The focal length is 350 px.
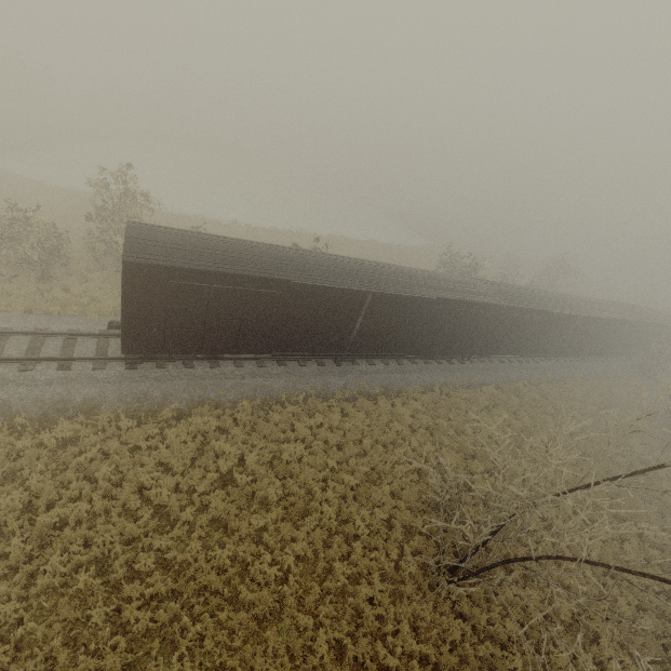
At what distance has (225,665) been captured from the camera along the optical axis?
7957mm

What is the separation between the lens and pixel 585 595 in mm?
11596

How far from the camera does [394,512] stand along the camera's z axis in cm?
1257

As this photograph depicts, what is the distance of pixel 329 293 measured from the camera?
14247 millimetres

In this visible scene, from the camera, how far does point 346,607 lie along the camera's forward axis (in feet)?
31.3

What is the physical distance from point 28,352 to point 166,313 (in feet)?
17.5

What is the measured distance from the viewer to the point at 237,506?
11.0m

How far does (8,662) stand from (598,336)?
34.2m

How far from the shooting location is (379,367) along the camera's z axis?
1906 centimetres

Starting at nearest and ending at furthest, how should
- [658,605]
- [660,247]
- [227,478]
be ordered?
[227,478] < [658,605] < [660,247]

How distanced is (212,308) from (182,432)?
4.52 m

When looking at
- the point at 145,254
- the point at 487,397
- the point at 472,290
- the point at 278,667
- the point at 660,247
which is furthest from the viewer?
the point at 660,247

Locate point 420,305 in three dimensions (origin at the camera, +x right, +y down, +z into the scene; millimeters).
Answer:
(4166, -1486, 16917)

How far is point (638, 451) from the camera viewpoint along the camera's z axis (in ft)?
70.1

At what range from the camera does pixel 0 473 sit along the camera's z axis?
921 cm

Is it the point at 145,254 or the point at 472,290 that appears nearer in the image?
the point at 145,254

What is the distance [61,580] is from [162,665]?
3.06 meters

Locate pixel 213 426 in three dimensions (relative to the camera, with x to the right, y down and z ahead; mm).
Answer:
(-4513, 3347, 12755)

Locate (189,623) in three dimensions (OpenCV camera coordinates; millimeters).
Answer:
(-3423, 6762, 8117)

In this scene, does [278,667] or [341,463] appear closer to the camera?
[278,667]

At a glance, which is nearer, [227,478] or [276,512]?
[276,512]
